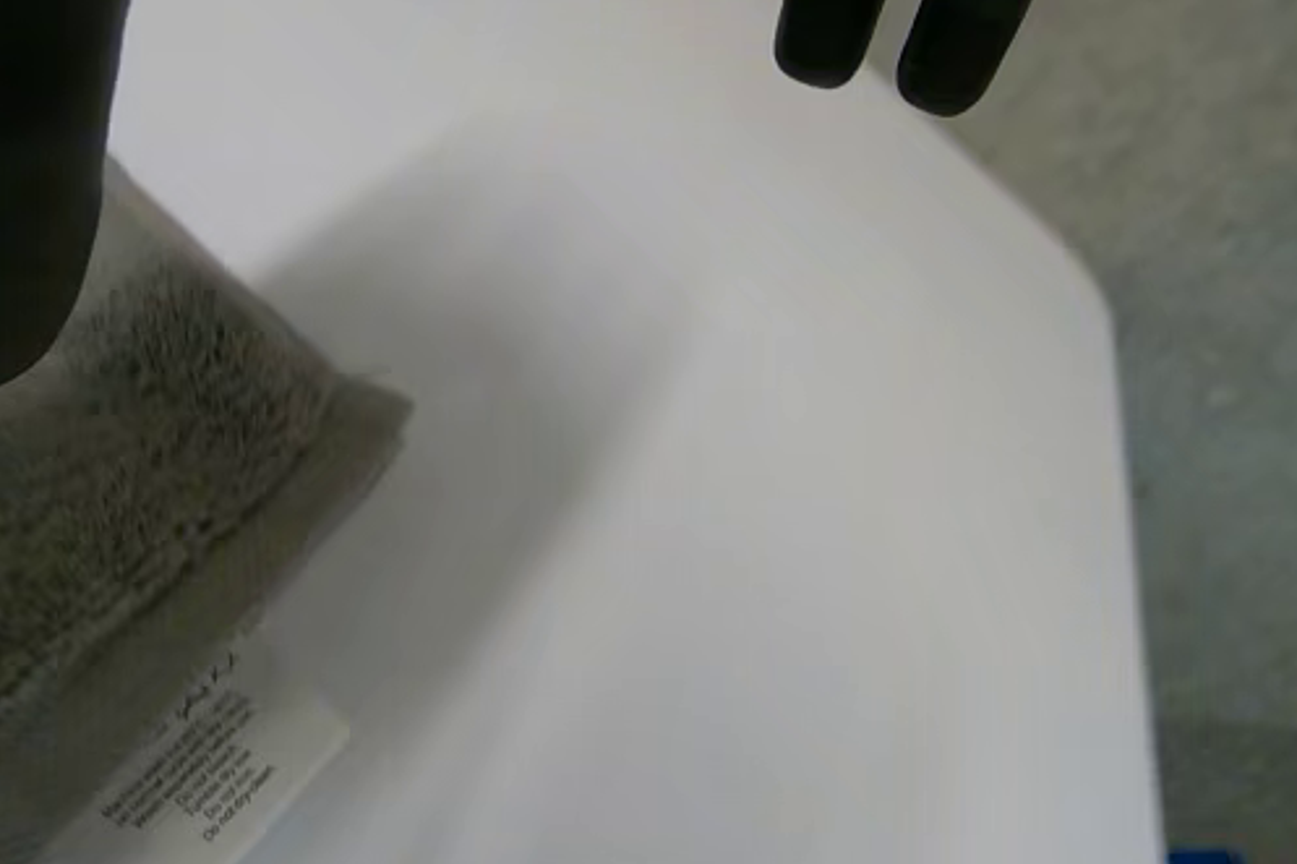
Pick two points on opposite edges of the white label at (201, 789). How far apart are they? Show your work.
Real size ≈ 2.6 cm
Endpoints: (150, 742), (258, 841)
Size in pixels = √((258 − 150)² + (841 − 742)²) = 147 px
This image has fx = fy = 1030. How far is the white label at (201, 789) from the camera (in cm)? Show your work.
Depth = focal length × real size ÷ size in pixels = 1030 × 2.6 ÷ 147 = 18.2 cm
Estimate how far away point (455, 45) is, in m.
0.367
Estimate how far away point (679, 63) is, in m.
0.459
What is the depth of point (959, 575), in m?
0.343
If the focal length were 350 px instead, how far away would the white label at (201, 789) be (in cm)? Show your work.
Depth = focal length × real size ÷ size in pixels = 350 × 2.6 ÷ 147 = 6.2 cm
